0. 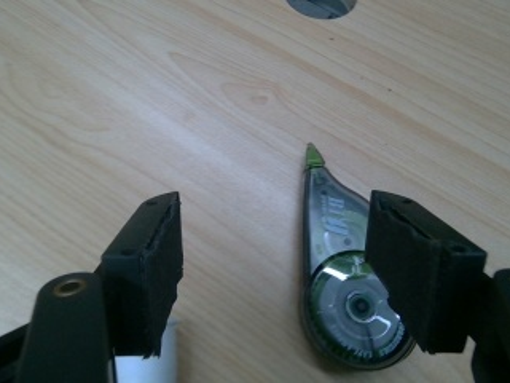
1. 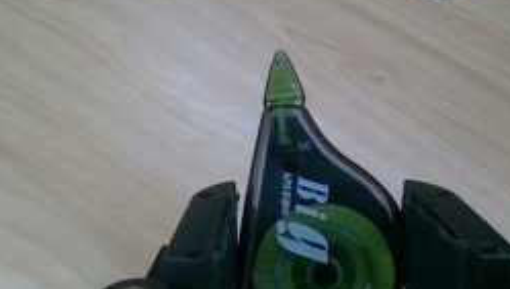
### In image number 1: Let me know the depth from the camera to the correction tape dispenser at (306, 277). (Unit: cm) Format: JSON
{"result_cm": 8.0}

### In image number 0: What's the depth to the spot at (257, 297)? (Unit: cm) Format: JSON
{"result_cm": 15.5}

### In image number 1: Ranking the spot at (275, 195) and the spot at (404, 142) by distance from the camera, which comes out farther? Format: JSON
{"result": "spot at (404, 142)"}

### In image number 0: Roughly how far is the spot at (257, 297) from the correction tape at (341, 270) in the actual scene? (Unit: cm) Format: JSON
{"result_cm": 3.9}

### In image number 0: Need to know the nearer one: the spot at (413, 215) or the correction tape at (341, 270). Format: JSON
{"result": "spot at (413, 215)"}

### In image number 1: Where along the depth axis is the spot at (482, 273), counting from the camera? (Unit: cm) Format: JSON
{"result_cm": 6.5}

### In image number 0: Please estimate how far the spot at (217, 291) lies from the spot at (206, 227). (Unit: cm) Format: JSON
{"result_cm": 3.0}

